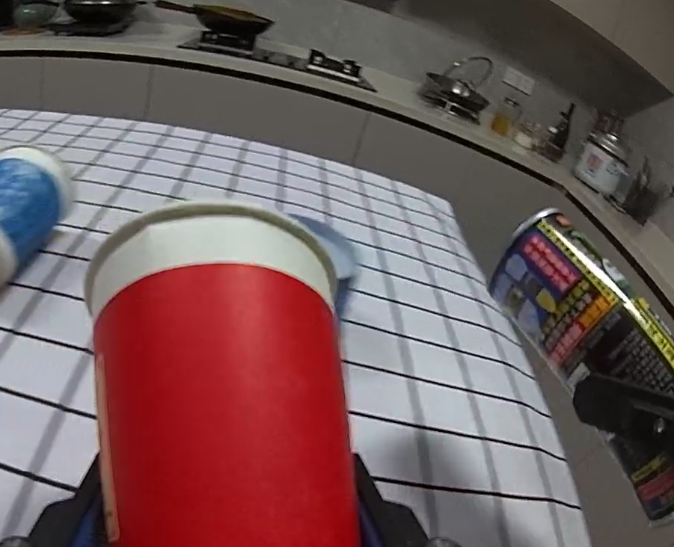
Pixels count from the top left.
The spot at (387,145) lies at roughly 165 cm from the camera.
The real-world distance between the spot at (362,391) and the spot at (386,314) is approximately 8 cm.
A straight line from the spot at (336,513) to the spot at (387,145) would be 166 cm long.
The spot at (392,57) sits 198 cm from the camera.
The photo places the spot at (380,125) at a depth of 160 cm.
